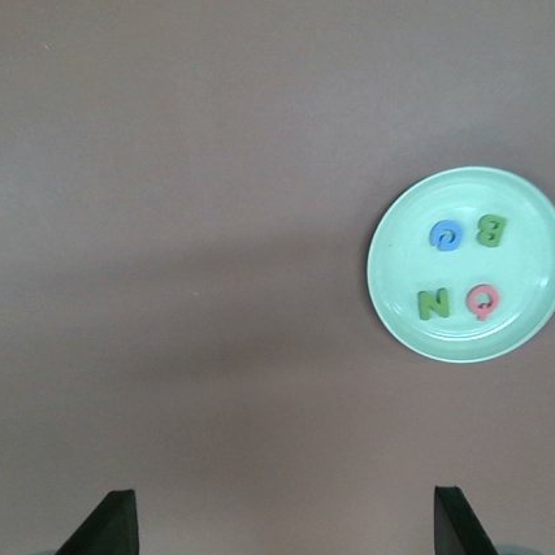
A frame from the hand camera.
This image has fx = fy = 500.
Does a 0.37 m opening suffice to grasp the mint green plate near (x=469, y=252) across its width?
yes

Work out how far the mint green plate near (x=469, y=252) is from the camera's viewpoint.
0.519 m

